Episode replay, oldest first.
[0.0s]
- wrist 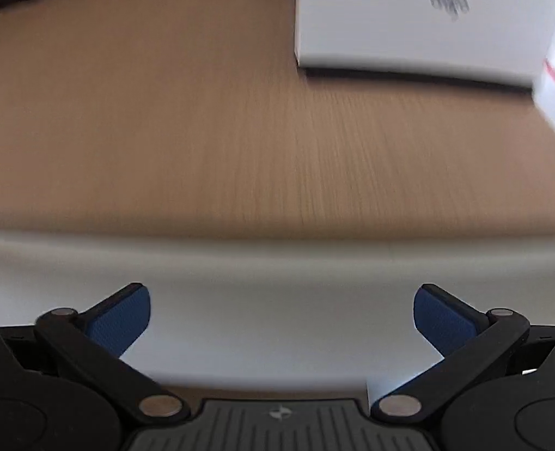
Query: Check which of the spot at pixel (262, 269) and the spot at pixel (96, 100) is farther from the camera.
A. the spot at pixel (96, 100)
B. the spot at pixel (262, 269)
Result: A
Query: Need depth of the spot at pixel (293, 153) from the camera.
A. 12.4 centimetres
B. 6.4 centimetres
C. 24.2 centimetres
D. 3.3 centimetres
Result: C
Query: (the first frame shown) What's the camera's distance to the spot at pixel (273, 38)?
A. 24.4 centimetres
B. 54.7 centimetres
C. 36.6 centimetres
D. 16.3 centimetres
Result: C
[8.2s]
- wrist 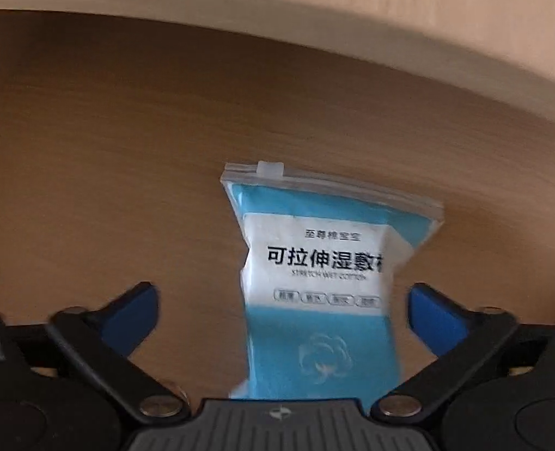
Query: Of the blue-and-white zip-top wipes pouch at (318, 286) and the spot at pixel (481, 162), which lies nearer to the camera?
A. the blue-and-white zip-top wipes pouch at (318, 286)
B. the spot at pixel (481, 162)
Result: A
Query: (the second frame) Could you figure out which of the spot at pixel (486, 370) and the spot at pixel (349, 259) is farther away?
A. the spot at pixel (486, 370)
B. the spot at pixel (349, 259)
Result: B
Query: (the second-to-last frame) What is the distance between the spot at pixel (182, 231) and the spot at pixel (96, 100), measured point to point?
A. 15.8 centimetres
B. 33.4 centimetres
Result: A
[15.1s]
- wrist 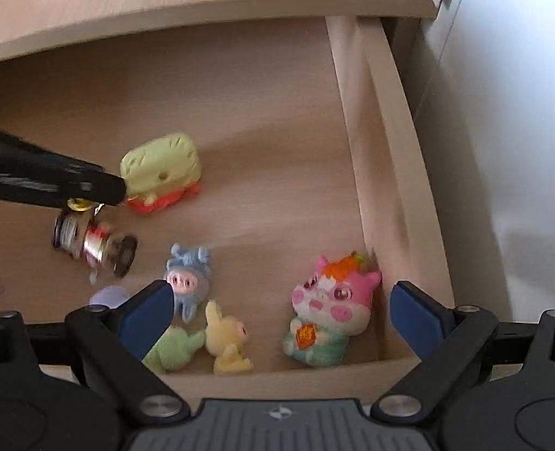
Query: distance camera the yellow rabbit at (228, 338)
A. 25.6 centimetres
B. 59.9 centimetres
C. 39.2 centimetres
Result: A
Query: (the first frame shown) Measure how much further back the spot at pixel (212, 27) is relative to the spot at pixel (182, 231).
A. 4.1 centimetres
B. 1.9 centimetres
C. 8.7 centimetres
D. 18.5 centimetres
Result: D
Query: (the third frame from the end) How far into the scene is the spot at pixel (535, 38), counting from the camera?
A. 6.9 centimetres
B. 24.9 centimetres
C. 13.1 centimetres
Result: B
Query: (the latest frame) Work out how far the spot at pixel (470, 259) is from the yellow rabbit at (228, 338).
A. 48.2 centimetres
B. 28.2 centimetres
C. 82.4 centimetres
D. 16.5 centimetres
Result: D
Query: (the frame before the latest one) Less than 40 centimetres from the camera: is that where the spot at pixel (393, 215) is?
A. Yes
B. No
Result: A
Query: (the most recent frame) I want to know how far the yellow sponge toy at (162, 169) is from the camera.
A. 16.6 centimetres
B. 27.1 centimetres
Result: B
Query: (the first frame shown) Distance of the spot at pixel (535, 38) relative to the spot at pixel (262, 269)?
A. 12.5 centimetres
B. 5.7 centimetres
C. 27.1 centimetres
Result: C
